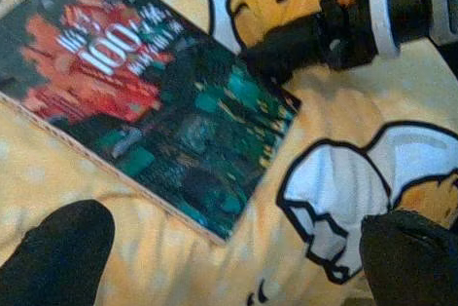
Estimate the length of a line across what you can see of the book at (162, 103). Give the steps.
Real size ≈ 20.5 cm
Edges: (16, 5), (264, 172)
Size in pixels = √((264 - 16)² + (172 - 5)²) = 299 px
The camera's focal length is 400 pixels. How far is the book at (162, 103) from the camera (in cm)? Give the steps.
Depth = focal length · real size / size in pixels = 400 · 20.5 / 299 = 27.4 cm
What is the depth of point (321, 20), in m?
0.27
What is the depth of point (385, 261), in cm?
9.0
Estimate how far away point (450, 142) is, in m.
0.37
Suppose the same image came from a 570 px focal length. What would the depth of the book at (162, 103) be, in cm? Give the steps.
Depth = focal length · real size / size in pixels = 570 · 20.5 / 299 = 39.1 cm
